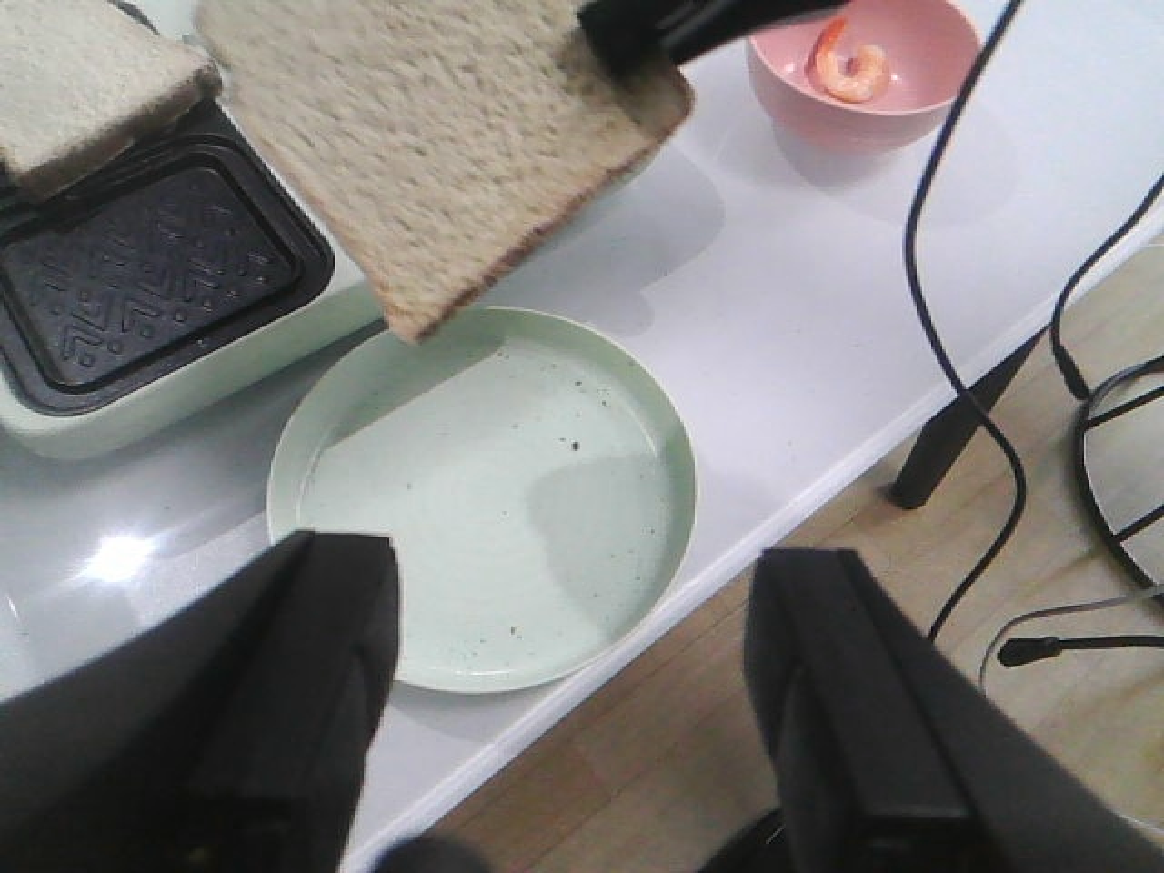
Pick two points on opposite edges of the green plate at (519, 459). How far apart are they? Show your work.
Actual size ≈ 18.0 cm
Opposite edges: (362, 344), (621, 637)
Size in pixels = sqrt((621 - 362)^2 + (637 - 344)^2) = 391 px
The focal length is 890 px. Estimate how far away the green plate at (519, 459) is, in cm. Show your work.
Distance from the camera = focal length * actual size / size in pixels = 890 * 18.0 / 391 = 41.0 cm
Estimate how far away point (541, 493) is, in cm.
40.2
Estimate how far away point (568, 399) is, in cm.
43.0
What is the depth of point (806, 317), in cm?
47.1
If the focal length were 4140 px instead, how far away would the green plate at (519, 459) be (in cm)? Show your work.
Distance from the camera = focal length * actual size / size in pixels = 4140 * 18.0 / 391 = 190.6 cm
